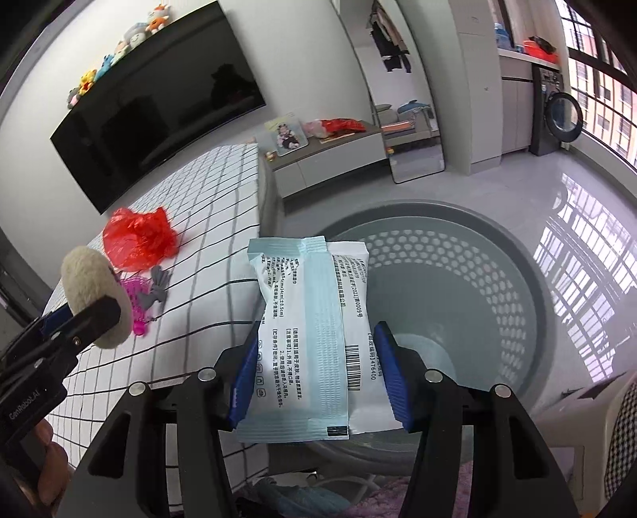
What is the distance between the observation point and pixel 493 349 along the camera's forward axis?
208mm

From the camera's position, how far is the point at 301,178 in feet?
4.42

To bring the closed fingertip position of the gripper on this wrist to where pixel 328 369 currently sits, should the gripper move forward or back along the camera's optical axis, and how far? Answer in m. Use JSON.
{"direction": "back", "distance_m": 0.039}

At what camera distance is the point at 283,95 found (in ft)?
3.79

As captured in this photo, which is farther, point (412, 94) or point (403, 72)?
point (412, 94)

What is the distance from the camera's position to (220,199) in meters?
0.34

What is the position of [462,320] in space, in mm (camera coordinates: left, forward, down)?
(-192, 284, 66)

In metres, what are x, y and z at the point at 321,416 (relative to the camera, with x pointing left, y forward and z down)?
(-0.001, 0.084, 0.057)

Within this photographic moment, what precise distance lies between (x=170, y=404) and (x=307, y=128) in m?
1.56

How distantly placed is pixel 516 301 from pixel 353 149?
1.32m

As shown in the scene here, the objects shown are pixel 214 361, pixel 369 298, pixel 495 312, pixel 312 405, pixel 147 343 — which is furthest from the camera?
pixel 369 298

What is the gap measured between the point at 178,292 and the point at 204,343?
8.7 centimetres

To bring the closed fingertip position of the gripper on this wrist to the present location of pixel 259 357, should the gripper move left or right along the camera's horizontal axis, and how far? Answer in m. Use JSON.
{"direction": "left", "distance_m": 0.026}

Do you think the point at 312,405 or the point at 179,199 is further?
the point at 179,199

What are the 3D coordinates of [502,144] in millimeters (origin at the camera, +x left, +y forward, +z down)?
(-1349, 1247, -938)

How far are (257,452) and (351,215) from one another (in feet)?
0.86

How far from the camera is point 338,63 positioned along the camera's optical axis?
105.5 centimetres

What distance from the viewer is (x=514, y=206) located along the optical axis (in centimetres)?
105.1

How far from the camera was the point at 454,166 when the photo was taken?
1.41 metres

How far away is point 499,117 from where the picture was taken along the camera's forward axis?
1.03m

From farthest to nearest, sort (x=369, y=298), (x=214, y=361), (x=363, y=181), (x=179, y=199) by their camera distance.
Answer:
(x=363, y=181), (x=179, y=199), (x=369, y=298), (x=214, y=361)

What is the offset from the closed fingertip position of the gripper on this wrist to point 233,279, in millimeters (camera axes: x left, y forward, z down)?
(79, 82, -30)

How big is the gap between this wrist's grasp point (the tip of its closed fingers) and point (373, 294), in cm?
22.6

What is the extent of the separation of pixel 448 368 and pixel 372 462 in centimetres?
28.5

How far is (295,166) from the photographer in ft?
4.21

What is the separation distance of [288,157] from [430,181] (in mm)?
900
